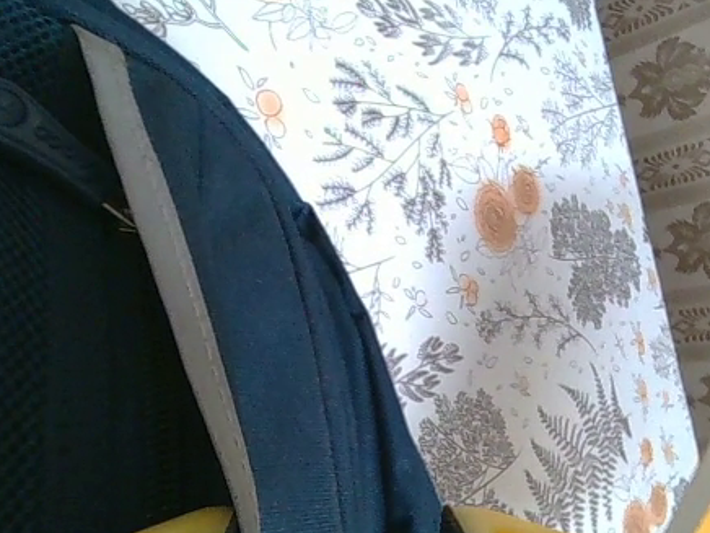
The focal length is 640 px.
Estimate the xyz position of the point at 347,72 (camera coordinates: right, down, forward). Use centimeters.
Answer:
(-0.4, -8.8, 29.6)

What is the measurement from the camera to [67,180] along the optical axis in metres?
0.113

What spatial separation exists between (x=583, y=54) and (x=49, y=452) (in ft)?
1.584

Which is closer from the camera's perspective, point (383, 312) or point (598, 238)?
point (383, 312)

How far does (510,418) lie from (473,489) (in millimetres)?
50

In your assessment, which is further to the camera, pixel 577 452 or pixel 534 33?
pixel 534 33

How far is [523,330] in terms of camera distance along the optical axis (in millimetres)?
362

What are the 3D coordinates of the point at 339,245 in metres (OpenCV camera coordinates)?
(-0.007, -0.009, 0.272)

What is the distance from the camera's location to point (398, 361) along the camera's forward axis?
0.285 metres

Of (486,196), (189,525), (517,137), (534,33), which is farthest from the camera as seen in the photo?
(534,33)

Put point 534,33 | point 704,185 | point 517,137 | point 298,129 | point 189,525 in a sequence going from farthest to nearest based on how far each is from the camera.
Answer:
point 704,185
point 534,33
point 517,137
point 298,129
point 189,525

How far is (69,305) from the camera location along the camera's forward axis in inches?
4.24

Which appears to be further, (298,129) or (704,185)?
(704,185)

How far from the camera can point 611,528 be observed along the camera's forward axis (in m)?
0.395

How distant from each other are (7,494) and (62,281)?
0.119 feet

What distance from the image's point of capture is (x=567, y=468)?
37.1cm

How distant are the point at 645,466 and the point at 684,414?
0.091m

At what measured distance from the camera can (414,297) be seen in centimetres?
30.0

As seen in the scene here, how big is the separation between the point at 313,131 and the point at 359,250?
54mm

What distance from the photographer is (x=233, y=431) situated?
0.093 metres

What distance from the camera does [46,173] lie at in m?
0.111

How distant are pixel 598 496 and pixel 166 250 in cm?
37.4

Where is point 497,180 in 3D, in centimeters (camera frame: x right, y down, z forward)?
(8.1, -4.9, 36.9)
